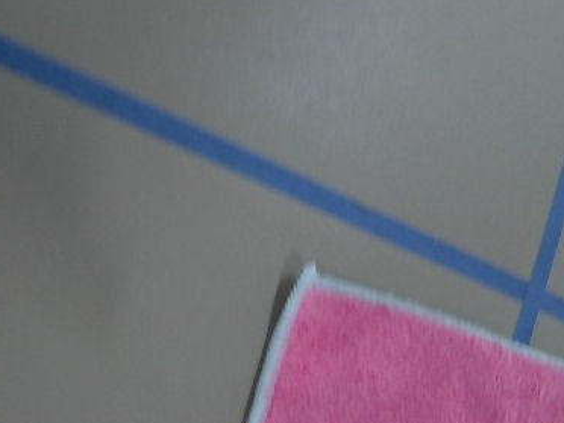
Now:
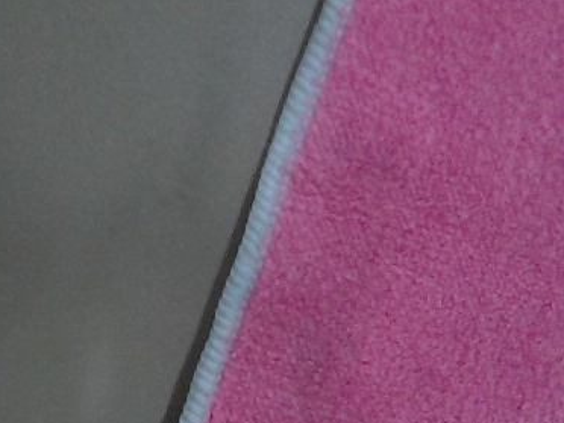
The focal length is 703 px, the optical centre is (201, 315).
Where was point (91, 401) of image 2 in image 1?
out of view
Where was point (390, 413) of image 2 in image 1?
out of view
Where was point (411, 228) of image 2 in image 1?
out of view
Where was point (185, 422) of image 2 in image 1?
out of view
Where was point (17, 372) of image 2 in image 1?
out of view
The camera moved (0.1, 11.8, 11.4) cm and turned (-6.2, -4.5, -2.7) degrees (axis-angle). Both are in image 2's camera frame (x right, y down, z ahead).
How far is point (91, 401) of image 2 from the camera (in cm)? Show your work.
Match in image 1: out of view, so can't triangulate
Depth ≈ 19.2 cm
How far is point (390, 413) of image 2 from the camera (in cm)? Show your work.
Match in image 1: out of view, so can't triangulate
Depth ≈ 21.7 cm
